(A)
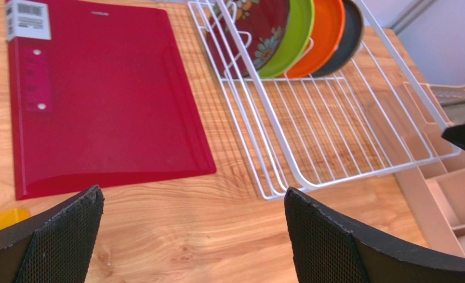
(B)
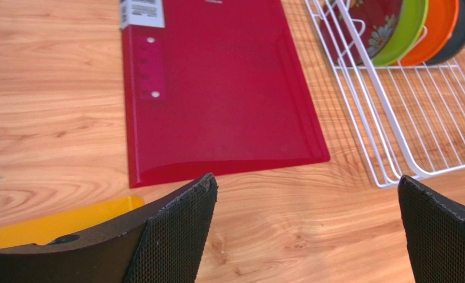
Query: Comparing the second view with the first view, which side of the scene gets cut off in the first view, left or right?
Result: left
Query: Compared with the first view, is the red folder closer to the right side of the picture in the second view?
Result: yes
